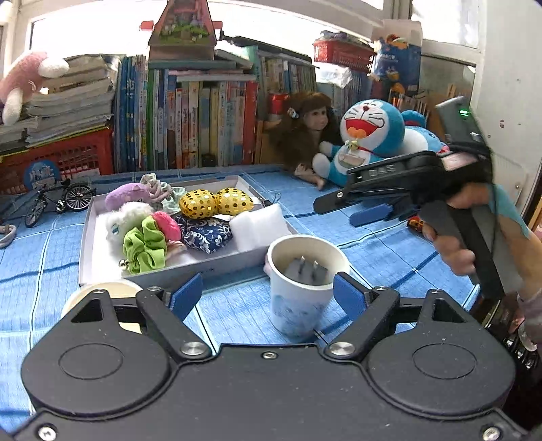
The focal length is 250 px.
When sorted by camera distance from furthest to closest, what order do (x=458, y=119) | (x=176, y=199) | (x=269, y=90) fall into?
(x=269, y=90), (x=176, y=199), (x=458, y=119)

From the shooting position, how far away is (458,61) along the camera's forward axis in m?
0.637

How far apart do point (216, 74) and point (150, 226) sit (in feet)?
1.399

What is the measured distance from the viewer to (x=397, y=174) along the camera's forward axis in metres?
0.191

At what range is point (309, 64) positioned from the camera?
0.671 metres

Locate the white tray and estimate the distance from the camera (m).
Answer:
(89, 244), 0.299 m

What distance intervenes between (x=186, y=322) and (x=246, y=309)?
0.070 meters

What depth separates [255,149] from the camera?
0.670 meters

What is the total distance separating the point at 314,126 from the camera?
0.602m

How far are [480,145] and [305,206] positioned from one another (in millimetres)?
377

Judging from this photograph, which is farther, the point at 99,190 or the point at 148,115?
the point at 148,115

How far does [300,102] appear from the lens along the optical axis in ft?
1.900

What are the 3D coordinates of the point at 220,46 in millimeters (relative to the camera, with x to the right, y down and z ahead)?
(-134, -458, 576)

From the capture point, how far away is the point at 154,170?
0.575 m

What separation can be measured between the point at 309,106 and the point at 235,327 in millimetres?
521

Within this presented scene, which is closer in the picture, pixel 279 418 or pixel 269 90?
pixel 279 418

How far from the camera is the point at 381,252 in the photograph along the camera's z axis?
395mm

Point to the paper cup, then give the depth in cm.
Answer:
(301, 285), 20.2 cm

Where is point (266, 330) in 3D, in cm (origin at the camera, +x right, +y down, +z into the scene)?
(-0.3, 12.6, 25.6)
